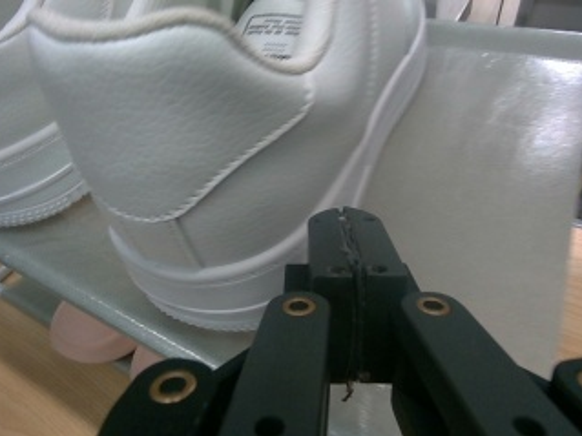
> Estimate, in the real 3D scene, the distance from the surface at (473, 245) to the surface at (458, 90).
About 107 millimeters apart.
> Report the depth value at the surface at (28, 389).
Estimated at 336 millimeters.
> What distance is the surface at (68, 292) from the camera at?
It's about 159 millimeters away.
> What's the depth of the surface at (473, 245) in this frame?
Roughly 148 millimeters.
